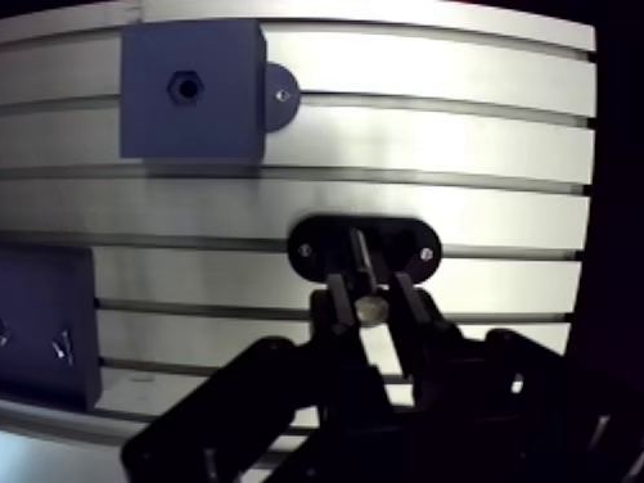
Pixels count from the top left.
Is the blue-grey square block at x=190, y=91 nearer to the camera than the slotted aluminium counter at x=447, y=140, or the other way round?
=> the blue-grey square block
how far apart the slotted aluminium counter at x=447, y=140 and the surface at x=17, y=272
Report lengths in cm.
=> approx. 33.3 centimeters
Between the surface at x=153, y=112 and the surface at x=17, y=272, which is further from where the shot was taken?
=> the surface at x=17, y=272
Distance of the surface at x=472, y=257 from the lens? Report lengths in cm.
=> approx. 34.4 centimeters
distance from camera to the surface at x=76, y=284? Report lengths in cm.
=> approx. 32.6 centimeters
How far apart, point to point, are the surface at x=196, y=274 and the blue-grey square block at x=190, y=91? Report lengths in cm.
=> approx. 13.7 centimeters
